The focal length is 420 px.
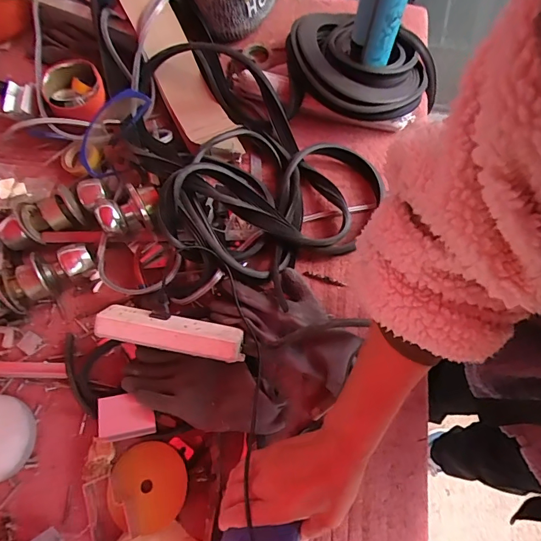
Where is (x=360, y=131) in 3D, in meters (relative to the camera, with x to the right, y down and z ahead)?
(0.150, -0.232, 0.707)

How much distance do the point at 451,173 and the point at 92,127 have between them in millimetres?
621

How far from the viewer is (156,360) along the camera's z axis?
57.1 centimetres

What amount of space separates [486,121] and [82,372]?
56.4 centimetres

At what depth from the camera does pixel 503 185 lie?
22.5 centimetres

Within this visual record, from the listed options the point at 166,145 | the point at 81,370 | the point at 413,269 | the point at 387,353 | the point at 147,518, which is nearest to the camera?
the point at 413,269

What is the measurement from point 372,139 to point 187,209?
34.1 centimetres

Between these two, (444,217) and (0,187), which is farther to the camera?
(0,187)

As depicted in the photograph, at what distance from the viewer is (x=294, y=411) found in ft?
1.854

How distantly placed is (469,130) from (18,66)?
2.745ft

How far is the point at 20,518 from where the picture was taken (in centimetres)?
52.4

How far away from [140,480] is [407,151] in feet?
1.619

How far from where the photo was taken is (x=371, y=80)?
2.215 ft

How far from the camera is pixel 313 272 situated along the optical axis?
63.7 centimetres

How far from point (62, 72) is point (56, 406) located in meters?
0.528

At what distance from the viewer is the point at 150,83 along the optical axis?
2.387ft

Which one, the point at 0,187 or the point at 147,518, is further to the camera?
the point at 0,187

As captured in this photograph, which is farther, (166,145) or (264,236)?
(166,145)

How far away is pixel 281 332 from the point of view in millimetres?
575

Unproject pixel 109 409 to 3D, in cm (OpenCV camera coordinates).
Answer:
(-20.6, 17.8, 54.0)

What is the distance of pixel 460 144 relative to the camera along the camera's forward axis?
26.4 centimetres

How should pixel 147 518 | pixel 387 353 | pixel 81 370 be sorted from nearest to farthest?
pixel 387 353, pixel 147 518, pixel 81 370

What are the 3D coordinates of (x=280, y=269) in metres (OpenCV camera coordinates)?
(0.015, -0.001, 0.613)
